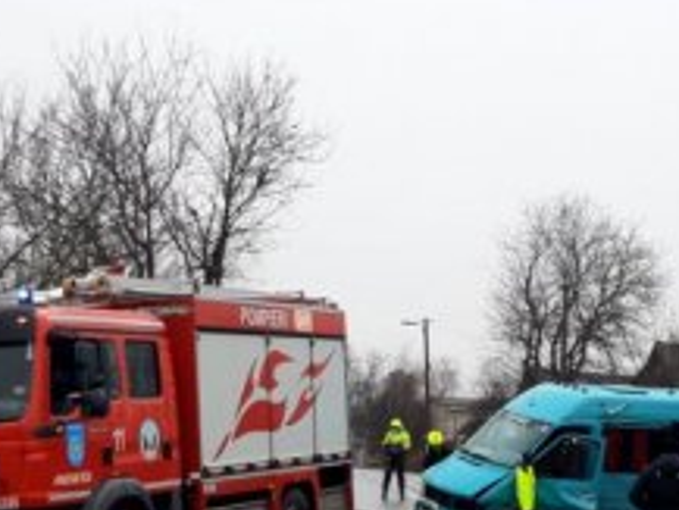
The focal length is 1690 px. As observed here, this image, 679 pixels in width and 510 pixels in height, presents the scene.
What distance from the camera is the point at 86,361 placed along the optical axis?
52.2 ft

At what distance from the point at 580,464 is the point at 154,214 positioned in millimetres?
20899

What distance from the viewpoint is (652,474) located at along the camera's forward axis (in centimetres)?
1570

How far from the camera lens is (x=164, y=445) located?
689 inches

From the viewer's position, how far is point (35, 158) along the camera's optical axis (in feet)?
112

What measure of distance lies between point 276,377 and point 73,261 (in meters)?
13.4

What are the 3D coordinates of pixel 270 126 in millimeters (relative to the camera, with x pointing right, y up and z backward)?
(-1850, 3470, -46141)

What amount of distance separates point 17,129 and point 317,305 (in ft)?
37.1

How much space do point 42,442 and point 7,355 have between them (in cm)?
88

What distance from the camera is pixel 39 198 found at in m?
32.0

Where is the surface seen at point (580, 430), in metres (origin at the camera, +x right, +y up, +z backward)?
(3.66, -2.66, -25.43)

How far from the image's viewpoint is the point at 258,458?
1985 centimetres

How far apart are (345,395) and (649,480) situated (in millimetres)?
7544

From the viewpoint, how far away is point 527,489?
81.1 feet

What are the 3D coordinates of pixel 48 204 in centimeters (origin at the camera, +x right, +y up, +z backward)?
(-546, 93, -3214)

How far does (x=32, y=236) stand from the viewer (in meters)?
30.4

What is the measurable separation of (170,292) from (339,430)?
196 inches

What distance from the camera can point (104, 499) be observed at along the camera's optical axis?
15.7 m
